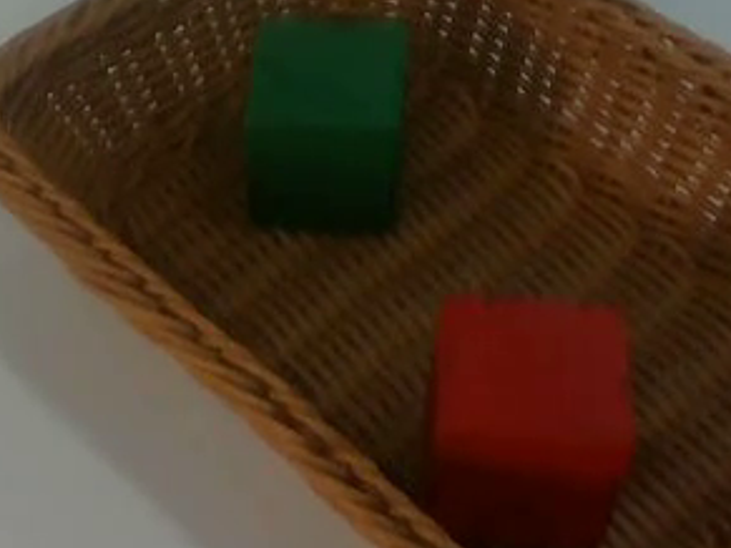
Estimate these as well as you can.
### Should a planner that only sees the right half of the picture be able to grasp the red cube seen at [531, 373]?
yes

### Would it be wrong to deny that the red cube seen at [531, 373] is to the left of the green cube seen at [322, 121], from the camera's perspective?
no

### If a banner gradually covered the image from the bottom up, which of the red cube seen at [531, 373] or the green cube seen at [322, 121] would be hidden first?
the red cube

